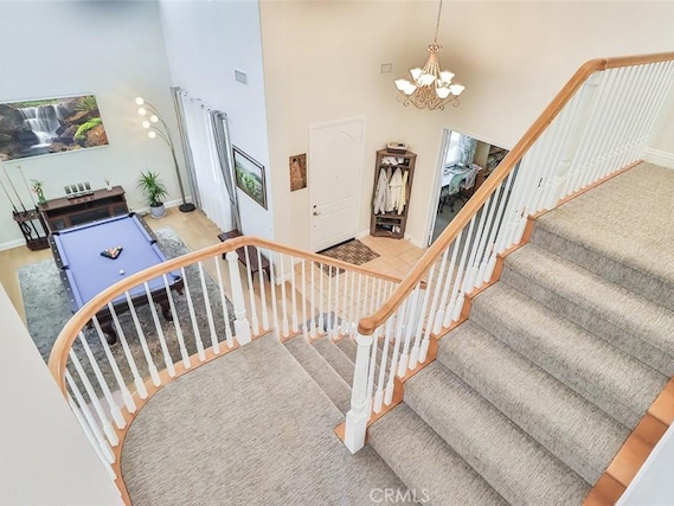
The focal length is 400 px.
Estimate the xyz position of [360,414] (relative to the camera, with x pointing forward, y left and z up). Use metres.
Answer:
(2.15, -0.13, -0.86)

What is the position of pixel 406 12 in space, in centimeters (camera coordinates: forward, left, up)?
(524, -92, 314)

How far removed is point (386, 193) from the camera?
640 cm

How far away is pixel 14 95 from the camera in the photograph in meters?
5.70

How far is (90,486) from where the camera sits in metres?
1.32

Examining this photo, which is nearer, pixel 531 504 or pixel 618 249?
pixel 531 504

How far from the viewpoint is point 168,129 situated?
7006 mm

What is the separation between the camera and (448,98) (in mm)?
5299

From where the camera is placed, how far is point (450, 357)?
90.3 inches

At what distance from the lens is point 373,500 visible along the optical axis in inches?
81.2

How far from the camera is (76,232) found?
5568 millimetres

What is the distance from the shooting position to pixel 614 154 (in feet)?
9.71

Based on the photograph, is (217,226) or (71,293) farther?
(217,226)

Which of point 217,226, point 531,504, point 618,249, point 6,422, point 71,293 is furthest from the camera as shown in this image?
point 217,226

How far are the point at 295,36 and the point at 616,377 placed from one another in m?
4.37

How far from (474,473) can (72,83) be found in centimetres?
703

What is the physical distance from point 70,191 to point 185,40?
3004 millimetres

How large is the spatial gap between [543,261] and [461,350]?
2.44 feet

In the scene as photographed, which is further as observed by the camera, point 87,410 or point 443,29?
point 443,29

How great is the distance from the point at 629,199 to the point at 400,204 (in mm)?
3884

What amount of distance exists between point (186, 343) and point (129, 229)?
6.68ft

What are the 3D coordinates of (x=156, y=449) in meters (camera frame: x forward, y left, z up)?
(2.22, 0.97, -1.07)

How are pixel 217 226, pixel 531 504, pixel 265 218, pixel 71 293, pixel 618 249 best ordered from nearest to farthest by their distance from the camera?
pixel 531 504
pixel 618 249
pixel 71 293
pixel 265 218
pixel 217 226
